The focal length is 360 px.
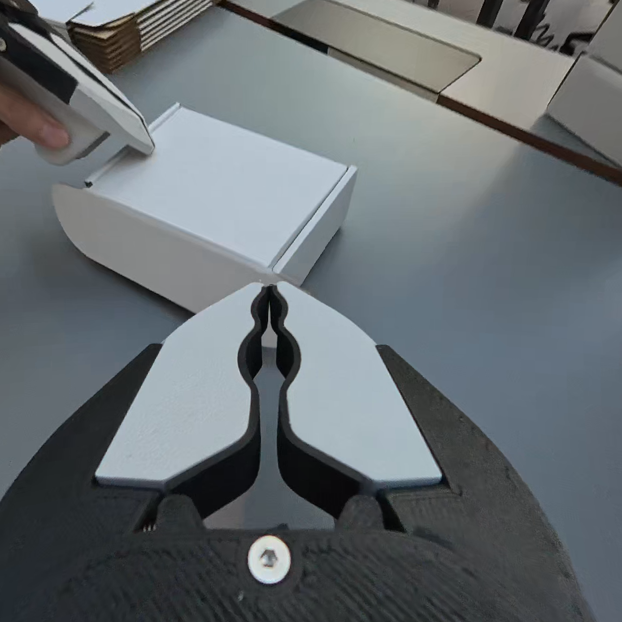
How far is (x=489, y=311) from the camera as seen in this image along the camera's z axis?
266 millimetres

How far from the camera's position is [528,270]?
0.287 m

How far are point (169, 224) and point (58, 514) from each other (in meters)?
0.184

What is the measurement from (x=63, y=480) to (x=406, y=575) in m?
0.057

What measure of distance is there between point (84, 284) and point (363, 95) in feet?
1.103

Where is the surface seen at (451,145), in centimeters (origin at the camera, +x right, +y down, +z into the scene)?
(12.8, -15.6, 35.7)

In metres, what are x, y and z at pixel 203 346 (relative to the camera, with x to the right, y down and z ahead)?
(-0.029, 0.009, 0.093)

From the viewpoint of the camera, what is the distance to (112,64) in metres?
0.383

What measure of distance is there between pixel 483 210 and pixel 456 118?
0.413 feet

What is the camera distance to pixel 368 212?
0.306 meters

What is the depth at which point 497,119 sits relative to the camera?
0.381 metres

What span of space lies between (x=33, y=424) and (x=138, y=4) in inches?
18.07

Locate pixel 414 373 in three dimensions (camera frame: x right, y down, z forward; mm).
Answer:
(25, 16, 95)

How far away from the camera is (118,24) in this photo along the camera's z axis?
0.366m

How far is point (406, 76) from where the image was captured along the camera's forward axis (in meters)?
0.412

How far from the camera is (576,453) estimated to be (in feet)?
0.733

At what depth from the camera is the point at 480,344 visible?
0.253m
